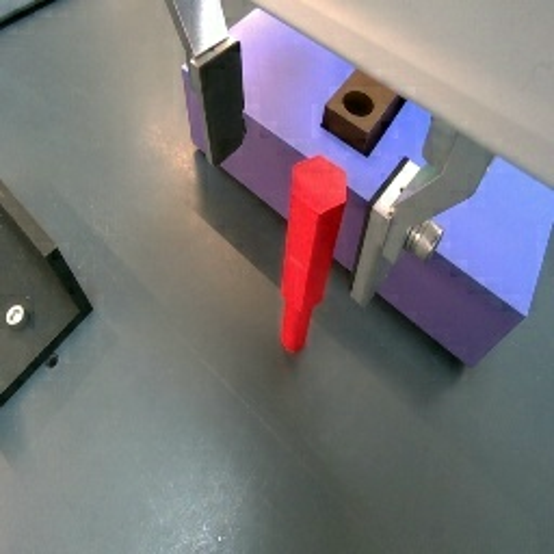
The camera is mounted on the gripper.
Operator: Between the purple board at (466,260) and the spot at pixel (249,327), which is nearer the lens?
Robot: purple board at (466,260)
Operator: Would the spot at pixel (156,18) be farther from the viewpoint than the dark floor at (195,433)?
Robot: Yes.
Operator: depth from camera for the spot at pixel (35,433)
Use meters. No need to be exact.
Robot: 0.18
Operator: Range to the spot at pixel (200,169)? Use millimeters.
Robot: 262
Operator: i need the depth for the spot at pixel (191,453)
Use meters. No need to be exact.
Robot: 0.18
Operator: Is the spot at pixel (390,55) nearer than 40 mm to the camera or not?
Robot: No.
